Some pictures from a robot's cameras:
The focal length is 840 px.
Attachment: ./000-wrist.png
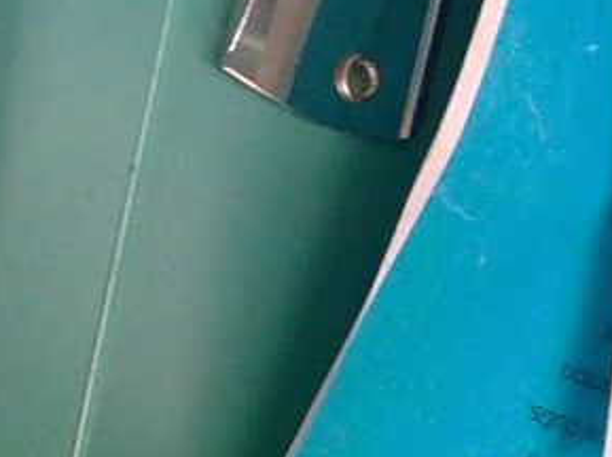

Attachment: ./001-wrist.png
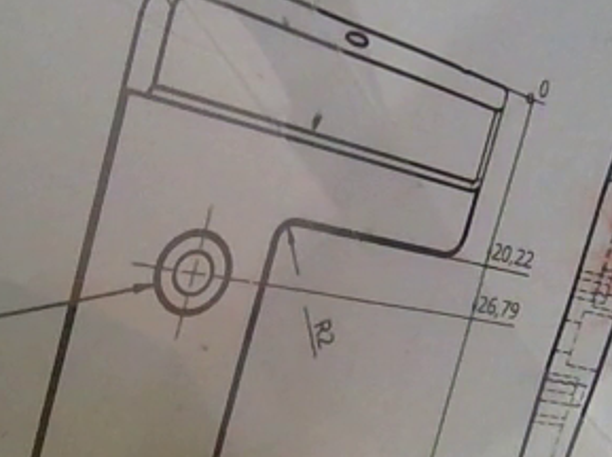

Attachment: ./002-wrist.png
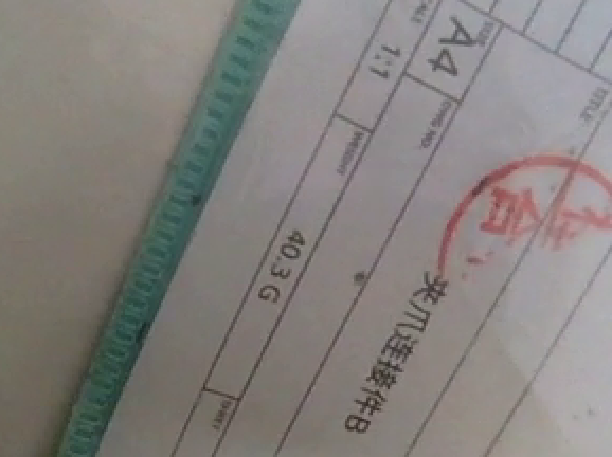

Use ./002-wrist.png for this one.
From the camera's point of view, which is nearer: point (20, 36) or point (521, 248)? point (20, 36)
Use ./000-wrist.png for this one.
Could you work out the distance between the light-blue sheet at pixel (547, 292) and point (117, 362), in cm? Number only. 6.2
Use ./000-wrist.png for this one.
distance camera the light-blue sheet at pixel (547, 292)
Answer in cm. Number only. 11.8
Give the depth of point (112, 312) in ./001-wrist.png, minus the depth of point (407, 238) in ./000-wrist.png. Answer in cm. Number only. -3.1
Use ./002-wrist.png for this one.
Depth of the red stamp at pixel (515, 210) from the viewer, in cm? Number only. 11.0
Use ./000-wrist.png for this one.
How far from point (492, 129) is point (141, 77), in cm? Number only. 4.6
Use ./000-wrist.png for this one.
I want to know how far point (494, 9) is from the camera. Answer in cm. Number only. 10.5
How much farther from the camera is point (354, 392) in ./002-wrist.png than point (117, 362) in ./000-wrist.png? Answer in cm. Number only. 2.1
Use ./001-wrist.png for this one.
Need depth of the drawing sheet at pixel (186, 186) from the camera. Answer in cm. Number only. 7.4
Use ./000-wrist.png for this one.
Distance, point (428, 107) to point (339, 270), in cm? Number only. 2.4
